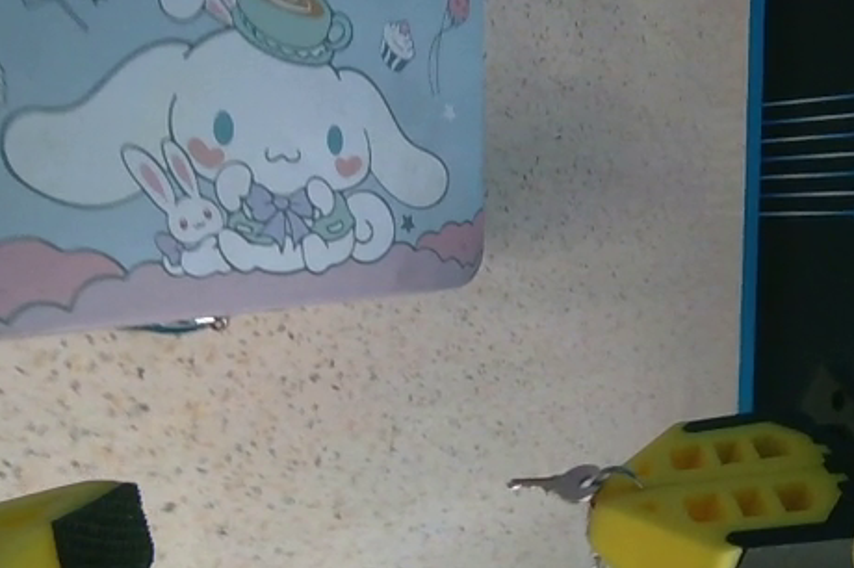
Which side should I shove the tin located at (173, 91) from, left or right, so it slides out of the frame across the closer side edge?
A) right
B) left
A

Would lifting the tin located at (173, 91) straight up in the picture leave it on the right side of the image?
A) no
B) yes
A

